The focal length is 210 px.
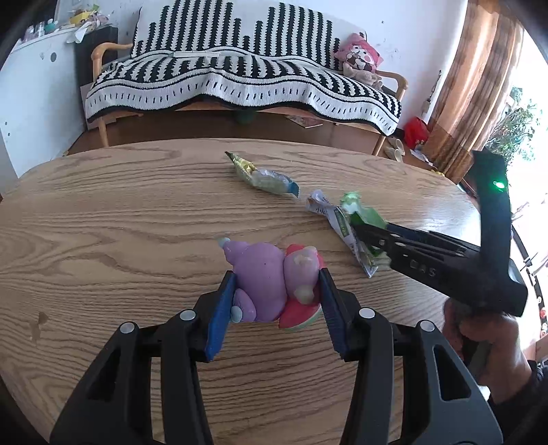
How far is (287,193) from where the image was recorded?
0.833 feet

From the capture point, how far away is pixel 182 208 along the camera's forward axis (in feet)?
0.682

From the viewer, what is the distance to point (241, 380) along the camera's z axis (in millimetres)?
120

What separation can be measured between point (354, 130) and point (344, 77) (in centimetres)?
82.7

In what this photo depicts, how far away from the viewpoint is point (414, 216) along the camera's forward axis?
286mm

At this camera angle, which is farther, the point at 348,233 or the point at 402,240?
the point at 348,233

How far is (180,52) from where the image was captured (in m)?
0.700

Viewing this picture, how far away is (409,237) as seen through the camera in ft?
0.611

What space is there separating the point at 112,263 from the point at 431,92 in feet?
8.957

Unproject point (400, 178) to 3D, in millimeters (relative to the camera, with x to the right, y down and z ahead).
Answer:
(245, -84, 352)

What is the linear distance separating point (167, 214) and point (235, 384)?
0.172 meters

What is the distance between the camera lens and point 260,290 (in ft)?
0.354

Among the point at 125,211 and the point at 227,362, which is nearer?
the point at 227,362

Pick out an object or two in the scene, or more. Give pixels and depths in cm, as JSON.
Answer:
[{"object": "wooden table", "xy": [103, 240], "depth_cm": 16.1}]

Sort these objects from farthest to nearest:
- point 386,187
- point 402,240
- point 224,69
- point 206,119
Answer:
point 206,119, point 224,69, point 386,187, point 402,240

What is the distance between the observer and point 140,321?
0.128m

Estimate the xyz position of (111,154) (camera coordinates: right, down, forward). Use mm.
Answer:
(-255, -106, 243)

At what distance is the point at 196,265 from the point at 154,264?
0.130 ft
